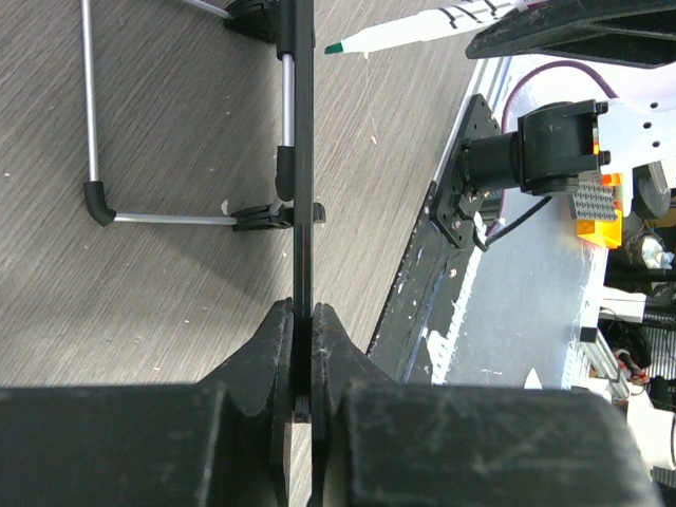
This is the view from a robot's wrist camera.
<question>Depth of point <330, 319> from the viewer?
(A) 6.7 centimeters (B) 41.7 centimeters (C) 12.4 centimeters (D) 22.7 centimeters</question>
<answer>(C) 12.4 centimeters</answer>
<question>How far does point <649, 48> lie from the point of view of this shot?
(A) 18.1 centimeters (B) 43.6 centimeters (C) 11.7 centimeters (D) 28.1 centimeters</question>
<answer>(A) 18.1 centimeters</answer>
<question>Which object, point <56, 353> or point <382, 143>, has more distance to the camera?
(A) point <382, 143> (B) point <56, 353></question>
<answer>(A) point <382, 143></answer>
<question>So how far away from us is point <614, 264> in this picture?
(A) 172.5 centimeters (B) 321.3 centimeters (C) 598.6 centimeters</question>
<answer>(B) 321.3 centimeters</answer>
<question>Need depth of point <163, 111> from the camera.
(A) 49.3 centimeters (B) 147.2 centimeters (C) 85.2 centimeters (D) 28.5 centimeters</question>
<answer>(D) 28.5 centimeters</answer>
